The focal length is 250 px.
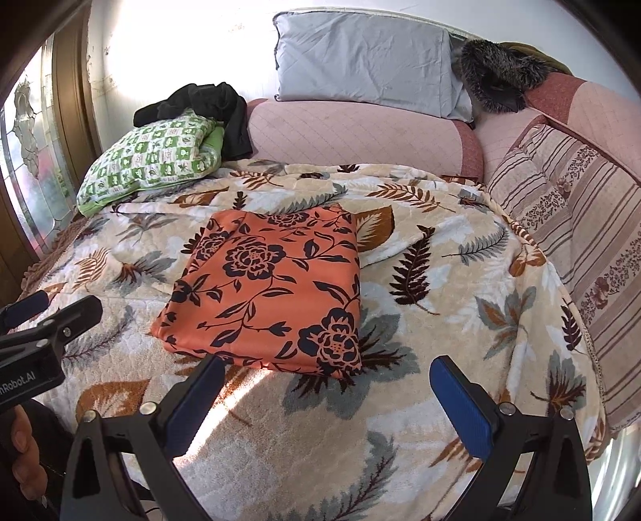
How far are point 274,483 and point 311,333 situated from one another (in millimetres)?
160

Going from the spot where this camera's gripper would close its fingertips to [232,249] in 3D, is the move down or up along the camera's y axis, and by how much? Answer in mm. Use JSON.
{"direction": "up", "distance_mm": 83}

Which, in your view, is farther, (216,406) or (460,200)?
(460,200)

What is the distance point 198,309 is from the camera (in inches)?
10.18

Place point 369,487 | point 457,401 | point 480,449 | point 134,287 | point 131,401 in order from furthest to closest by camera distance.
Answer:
point 134,287
point 131,401
point 369,487
point 457,401
point 480,449

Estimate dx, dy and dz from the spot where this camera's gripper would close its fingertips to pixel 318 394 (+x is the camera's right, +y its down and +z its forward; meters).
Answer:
(-0.008, 0.080, 0.113)

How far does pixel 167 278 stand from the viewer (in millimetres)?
351

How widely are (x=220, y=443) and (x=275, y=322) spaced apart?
0.472ft

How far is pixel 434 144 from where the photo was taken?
56.9 centimetres

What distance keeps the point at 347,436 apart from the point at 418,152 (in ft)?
2.212

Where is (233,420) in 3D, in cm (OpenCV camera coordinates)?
(-9.4, 14.1, 21.4)

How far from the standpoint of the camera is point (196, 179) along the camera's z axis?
0.588 meters

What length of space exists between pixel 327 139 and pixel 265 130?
177mm

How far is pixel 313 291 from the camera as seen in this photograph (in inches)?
10.85

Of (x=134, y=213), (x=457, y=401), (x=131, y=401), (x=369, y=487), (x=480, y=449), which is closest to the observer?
(x=480, y=449)

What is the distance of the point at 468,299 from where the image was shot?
330mm

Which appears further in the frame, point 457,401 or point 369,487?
point 369,487

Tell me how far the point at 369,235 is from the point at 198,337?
33.2cm

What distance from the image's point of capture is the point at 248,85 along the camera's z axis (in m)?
0.676

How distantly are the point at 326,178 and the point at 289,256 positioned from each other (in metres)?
0.358

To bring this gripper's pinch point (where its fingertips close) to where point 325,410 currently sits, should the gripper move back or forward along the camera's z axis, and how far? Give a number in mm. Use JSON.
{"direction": "forward", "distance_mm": 99}

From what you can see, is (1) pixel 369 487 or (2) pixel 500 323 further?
(2) pixel 500 323

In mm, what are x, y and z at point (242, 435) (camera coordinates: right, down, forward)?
(-82, 152, 204)

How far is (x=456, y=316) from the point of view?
0.310 meters

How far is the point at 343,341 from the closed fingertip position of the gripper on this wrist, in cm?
11.7

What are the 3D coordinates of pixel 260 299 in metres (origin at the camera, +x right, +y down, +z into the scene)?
(-0.071, 0.019, 0.265)

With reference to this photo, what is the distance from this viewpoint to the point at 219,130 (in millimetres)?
606
